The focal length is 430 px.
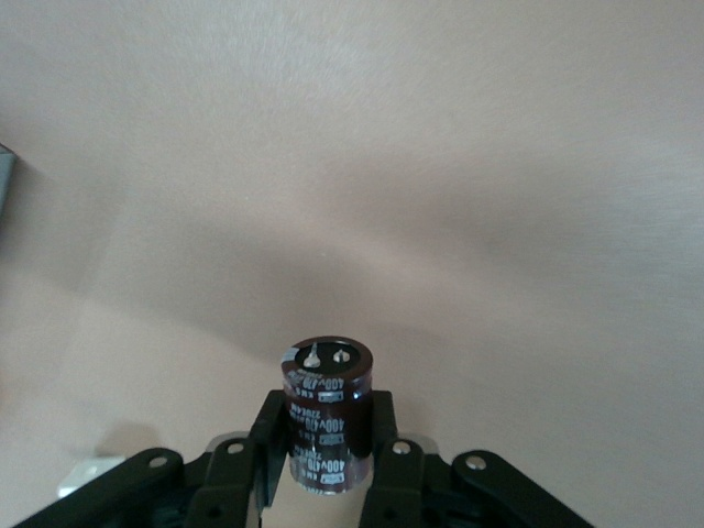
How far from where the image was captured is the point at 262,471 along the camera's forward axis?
0.122m

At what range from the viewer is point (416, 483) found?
0.099m

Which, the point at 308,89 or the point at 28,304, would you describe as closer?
the point at 308,89

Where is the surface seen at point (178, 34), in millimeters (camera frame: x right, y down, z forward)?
(-70, -93, 168)

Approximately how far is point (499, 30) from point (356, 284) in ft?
0.365

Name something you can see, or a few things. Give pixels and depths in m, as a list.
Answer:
- electrolytic capacitor [326, 411]: 0.128 m

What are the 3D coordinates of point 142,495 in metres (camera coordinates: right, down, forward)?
(-0.050, 0.053, 0.099)

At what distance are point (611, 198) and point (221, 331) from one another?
0.584 feet

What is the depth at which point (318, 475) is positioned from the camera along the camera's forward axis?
0.136m

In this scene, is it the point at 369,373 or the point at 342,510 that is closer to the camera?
the point at 369,373

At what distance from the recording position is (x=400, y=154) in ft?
0.552

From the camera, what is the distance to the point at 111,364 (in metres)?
0.225

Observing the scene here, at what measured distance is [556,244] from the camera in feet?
0.555

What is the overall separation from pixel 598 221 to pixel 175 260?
18.3 cm

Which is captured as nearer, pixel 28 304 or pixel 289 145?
pixel 289 145

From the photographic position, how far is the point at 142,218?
0.195 metres

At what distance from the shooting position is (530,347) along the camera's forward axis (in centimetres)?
18.4

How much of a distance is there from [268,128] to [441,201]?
0.076 metres
